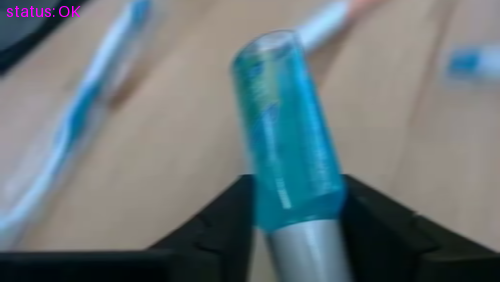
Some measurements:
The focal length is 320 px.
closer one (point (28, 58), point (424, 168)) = point (424, 168)
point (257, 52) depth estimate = 0.12 meters
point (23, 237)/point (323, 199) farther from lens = point (23, 237)
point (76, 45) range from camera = 0.22 meters
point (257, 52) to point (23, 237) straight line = 0.14 meters
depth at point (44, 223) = 0.15 meters
